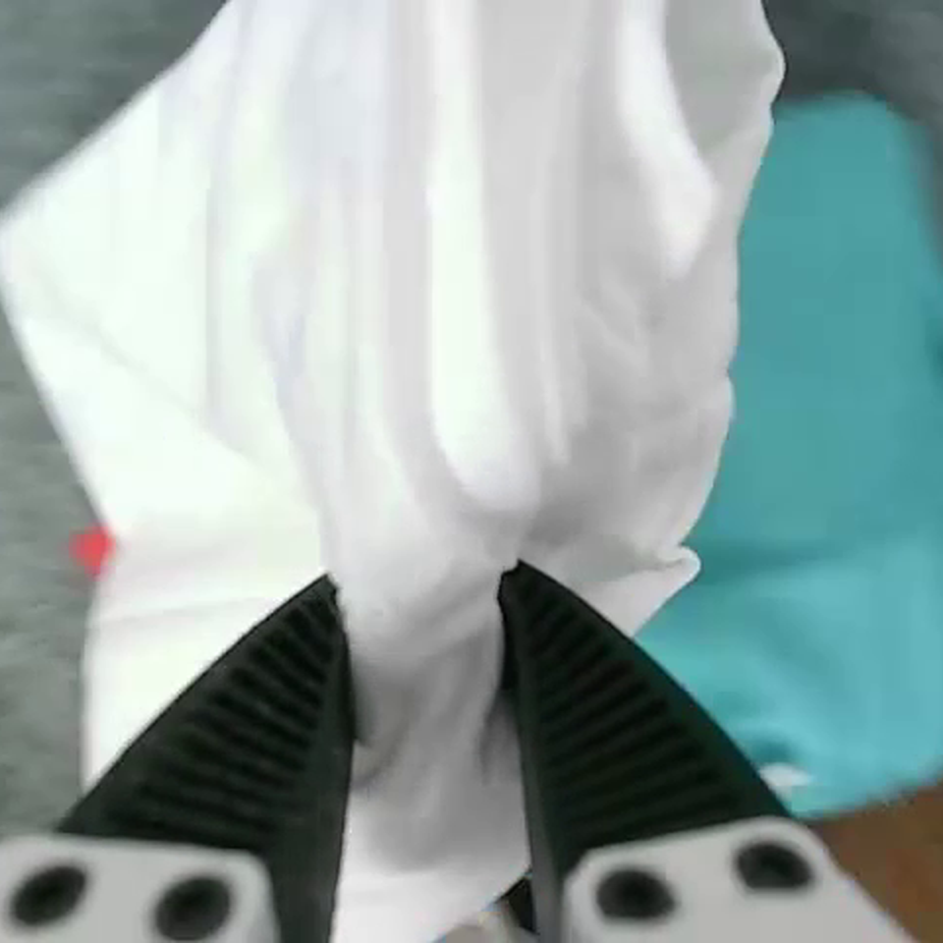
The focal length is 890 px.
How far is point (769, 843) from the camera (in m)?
0.079
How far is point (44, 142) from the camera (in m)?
0.226
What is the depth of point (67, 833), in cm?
8.0
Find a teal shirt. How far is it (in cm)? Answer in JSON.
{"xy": [843, 452], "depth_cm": 18.1}
